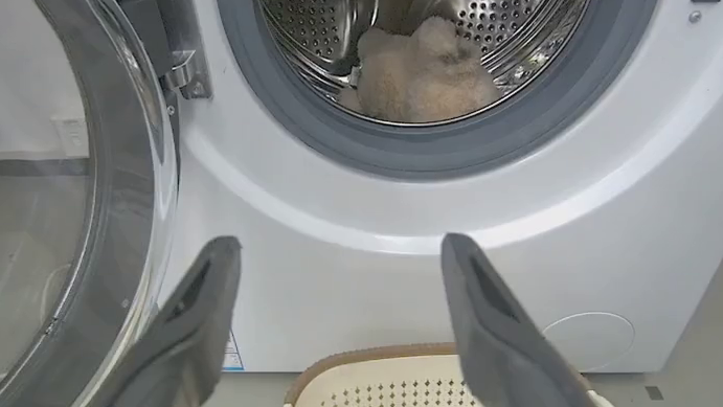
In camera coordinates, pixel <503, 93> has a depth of 58.9 centimetres.
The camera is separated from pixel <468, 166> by 48.7 centimetres.
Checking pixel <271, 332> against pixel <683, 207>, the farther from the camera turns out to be pixel <271, 332>.
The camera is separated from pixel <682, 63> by 42.2 centimetres.
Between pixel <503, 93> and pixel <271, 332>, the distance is 38.8 centimetres.
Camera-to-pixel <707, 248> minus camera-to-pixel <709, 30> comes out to 10.5 centimetres.
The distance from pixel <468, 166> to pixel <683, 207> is 20.6 centimetres.
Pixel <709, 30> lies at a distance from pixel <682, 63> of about 3.0 centimetres.
